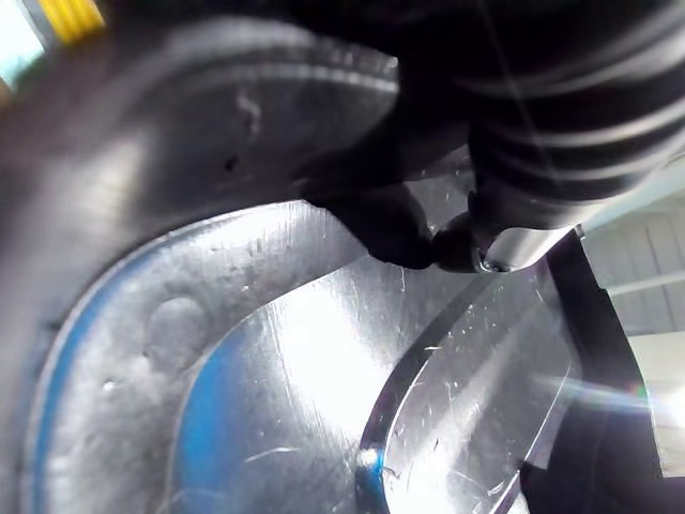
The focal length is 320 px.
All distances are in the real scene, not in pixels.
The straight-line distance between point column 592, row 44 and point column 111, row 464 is 10.7 cm.
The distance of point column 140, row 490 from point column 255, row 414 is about 2.6 cm.
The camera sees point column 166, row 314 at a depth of 7.8 cm.
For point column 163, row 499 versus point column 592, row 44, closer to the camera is point column 592, row 44.
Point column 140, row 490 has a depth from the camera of 6.8 cm.
